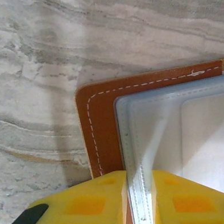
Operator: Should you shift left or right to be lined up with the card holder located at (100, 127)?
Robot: Easy: left.
